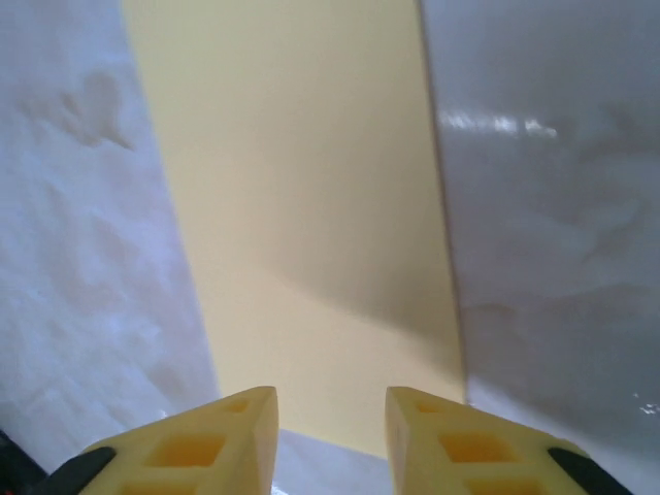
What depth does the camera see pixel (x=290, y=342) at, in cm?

Roughly 13.0 cm.

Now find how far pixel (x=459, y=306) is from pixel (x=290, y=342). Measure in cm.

It comes to 5.7 cm.

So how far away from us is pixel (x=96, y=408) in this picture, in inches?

That's 8.8 in.

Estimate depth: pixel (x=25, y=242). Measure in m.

Maybe 0.212 m.

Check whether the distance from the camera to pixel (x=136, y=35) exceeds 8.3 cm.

yes

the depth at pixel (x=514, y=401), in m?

0.096 m from the camera.

